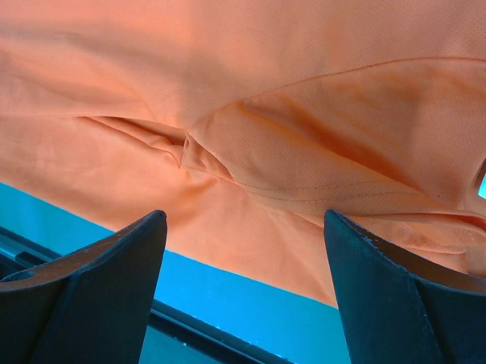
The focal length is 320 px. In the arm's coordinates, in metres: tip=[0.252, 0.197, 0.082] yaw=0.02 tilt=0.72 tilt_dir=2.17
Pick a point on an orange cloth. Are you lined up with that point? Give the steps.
Orange cloth: at (240, 106)
Where the gripper would land if lowered vertically: (269, 196)
Gap right in the image ≈ -0.029 m
Gap up in the image ≈ 0.047 m
Image right, in the arm's axes = (cos(yaw), sin(yaw)) = (cos(0.02), sin(0.02)) = (1.000, 0.020)
Image up, in the arm's axes = (-sin(yaw), cos(yaw)) = (-0.020, 1.000)
Move = gap right × image right + gap up × image up = -0.029 × (1.000, 0.020) + 0.047 × (-0.020, 1.000) = (-0.030, 0.046) m
Target = tip + move = (0.252, 0.197) + (-0.030, 0.046) = (0.222, 0.243) m
Length of the move = √((-0.030)² + 0.046²) = 0.055 m
Lined up (within 0.02 m)? 0.055 ≥ 0.02, so no
